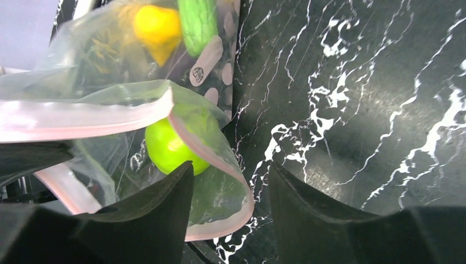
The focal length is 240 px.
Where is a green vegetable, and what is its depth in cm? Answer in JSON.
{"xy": [198, 12], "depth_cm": 25.6}
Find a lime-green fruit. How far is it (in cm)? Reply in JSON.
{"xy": [168, 151], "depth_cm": 24.8}
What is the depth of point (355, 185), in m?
0.260
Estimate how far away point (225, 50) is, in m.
0.288
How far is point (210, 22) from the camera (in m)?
0.258
